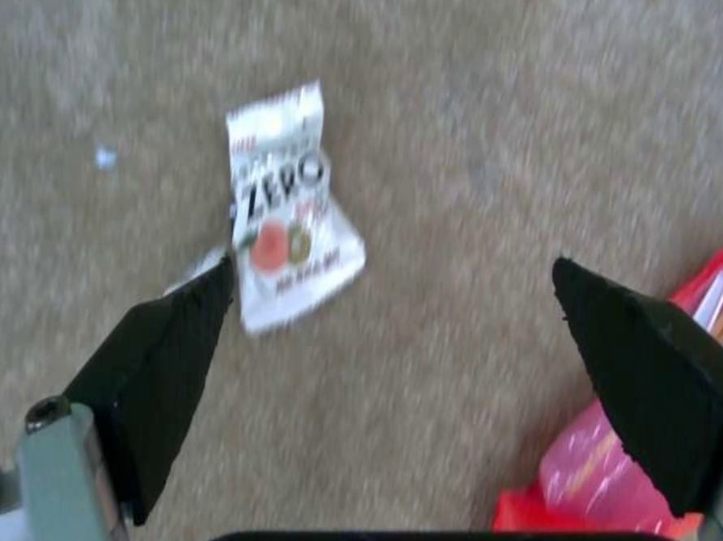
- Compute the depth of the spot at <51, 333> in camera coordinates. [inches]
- approx. 7.0in
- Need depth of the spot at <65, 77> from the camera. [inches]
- approx. 7.8in
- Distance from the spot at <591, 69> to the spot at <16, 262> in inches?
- approx. 12.3in
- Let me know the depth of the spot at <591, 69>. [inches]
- approx. 9.2in
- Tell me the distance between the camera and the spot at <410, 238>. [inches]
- approx. 8.2in
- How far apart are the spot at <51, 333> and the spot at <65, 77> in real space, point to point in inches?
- approx. 3.8in
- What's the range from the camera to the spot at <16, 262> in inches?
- approx. 7.1in
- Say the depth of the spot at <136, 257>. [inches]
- approx. 7.4in
